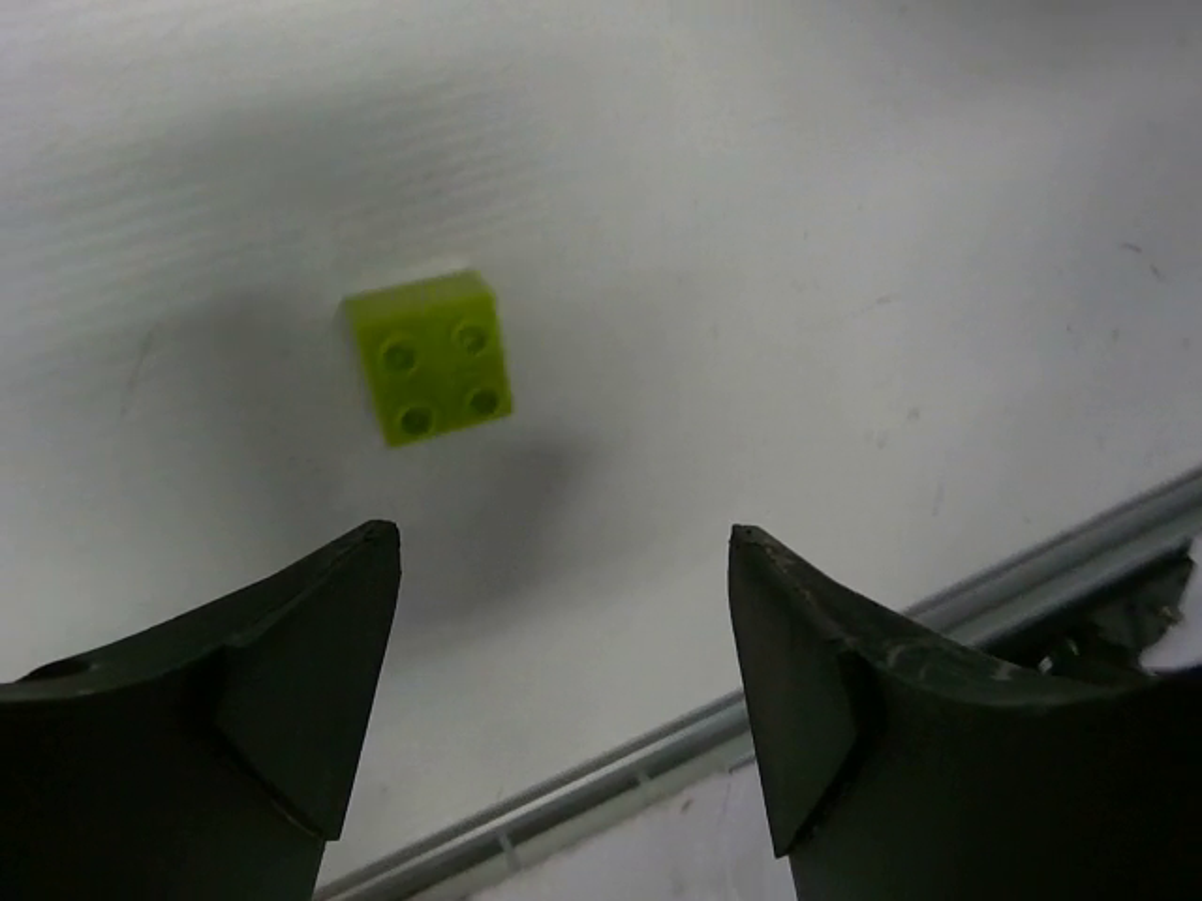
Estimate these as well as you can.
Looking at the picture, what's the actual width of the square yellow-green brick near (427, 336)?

3.1 centimetres

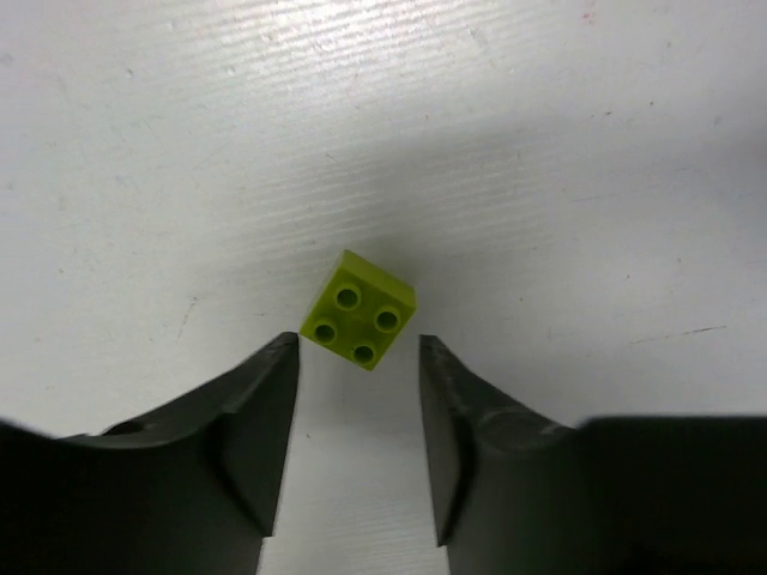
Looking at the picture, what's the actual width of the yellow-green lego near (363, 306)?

3.1 centimetres

